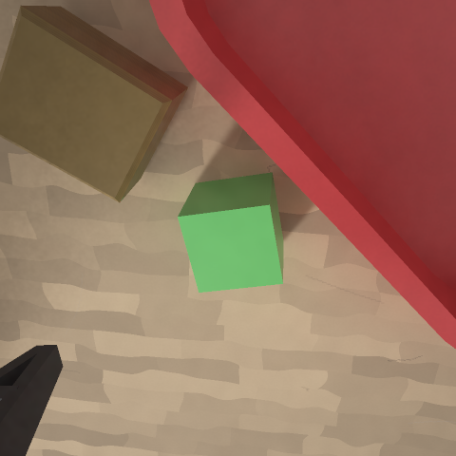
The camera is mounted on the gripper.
horizontal and vertical TCP correction for the block at 81,100: 2.0 inches left; 1.9 inches up
end effector tip to the block at 234,233 distance: 1.4 inches
the surface at 70,369 distance (gripper tips): 4.8 inches
the surface at 92,408 lateral displacement from the jaws: 3.2 inches left
remaining gripper advance to the block at 81,100: 1.4 inches
TCP to the surface at 92,408 along tool axis: 2.2 inches
